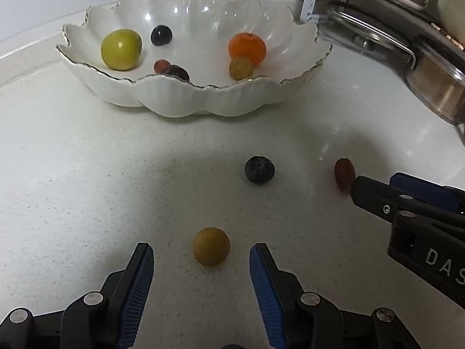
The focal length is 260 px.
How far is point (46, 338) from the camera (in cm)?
6.2
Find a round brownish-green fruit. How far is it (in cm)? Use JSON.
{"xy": [209, 244], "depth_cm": 14.8}
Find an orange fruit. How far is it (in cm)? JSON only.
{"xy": [250, 45], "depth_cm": 26.4}
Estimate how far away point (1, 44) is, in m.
0.250
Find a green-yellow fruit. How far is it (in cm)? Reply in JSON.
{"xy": [122, 47], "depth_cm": 24.3}
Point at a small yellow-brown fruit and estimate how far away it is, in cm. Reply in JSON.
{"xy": [241, 68], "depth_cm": 25.2}
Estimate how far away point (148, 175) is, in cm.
19.8
